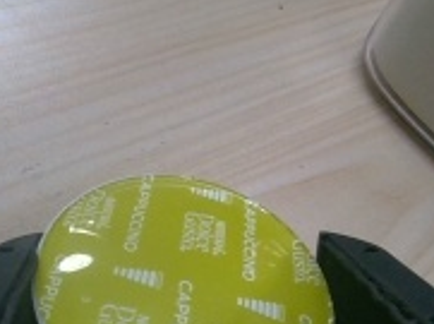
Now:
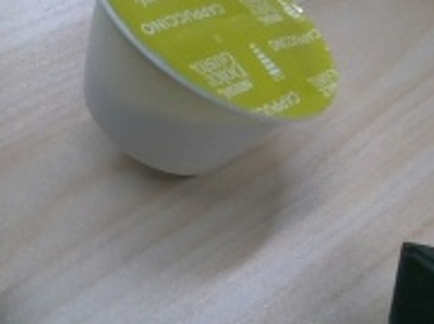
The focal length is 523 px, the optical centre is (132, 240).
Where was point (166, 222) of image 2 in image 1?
out of view
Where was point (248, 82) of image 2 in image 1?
out of view
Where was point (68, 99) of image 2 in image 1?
hidden
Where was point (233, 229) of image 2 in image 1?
out of view
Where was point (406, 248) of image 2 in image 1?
on the gripper
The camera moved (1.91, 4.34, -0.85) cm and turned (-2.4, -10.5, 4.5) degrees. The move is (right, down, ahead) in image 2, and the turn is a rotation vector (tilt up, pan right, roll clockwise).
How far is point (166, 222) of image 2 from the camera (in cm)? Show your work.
In image 1: out of view, so can't triangulate
Estimated depth ~ 11.6 cm
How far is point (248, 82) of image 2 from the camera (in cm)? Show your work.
In image 1: out of view, so can't triangulate
Estimated depth ~ 9.1 cm
